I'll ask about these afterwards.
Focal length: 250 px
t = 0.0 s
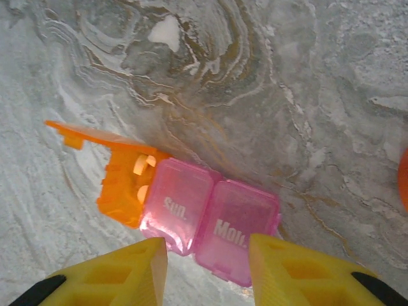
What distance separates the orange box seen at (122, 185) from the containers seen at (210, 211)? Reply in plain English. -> Straight line: 5.3 cm.
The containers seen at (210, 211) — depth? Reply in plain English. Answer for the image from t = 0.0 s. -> Close to 10.8 cm.
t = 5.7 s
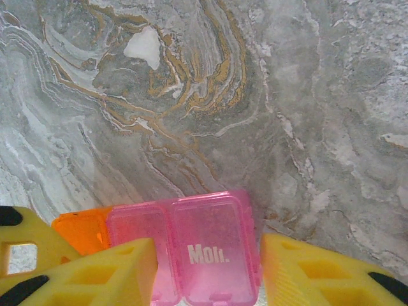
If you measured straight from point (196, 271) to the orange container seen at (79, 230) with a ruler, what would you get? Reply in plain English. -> ~5.1 cm
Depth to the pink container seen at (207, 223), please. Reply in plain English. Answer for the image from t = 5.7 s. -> Maybe 8.7 cm.
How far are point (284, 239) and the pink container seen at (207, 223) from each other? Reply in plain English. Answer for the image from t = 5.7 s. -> They're about 2.7 cm apart.
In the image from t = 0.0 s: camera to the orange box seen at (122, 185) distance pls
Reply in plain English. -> Approximately 13.2 cm.
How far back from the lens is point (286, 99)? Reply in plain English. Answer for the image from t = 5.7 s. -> I'd estimate 10.1 cm.
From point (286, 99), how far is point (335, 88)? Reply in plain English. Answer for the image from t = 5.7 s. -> Estimated: 1.8 cm.
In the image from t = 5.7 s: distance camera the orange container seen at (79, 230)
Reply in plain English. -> The depth is 10.1 cm.
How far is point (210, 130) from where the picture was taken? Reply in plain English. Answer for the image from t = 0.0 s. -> I'd estimate 13.1 cm.
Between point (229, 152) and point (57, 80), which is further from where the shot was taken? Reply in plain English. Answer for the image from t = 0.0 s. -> Point (57, 80) is the more distant one.
